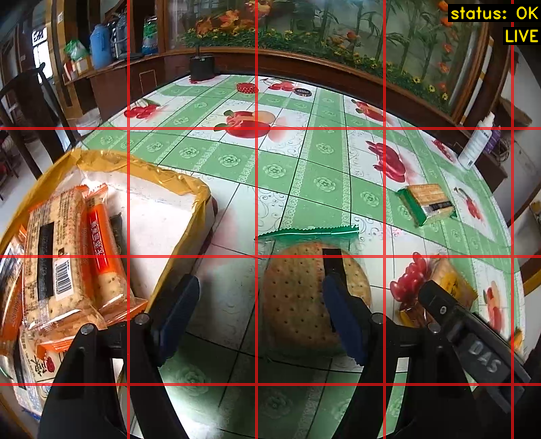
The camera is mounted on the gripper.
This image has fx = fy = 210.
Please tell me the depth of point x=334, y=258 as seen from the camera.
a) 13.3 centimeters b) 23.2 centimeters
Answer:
a
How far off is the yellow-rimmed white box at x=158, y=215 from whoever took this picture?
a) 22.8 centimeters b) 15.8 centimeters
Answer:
b
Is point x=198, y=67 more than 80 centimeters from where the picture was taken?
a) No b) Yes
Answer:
a
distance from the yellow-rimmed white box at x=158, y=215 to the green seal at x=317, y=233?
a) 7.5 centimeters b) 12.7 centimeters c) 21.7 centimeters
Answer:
b
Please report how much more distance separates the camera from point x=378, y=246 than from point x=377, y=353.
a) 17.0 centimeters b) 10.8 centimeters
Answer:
b
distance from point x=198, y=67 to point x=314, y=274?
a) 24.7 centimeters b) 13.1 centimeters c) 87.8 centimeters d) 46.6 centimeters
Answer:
d
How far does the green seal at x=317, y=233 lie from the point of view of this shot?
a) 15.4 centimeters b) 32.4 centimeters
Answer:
a
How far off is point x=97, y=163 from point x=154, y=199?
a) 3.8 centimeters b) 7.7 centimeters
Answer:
b
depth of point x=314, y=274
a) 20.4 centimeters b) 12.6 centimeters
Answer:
b
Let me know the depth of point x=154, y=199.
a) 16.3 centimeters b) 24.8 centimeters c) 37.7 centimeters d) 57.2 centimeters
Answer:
a
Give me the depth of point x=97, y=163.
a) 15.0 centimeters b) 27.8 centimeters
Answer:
a
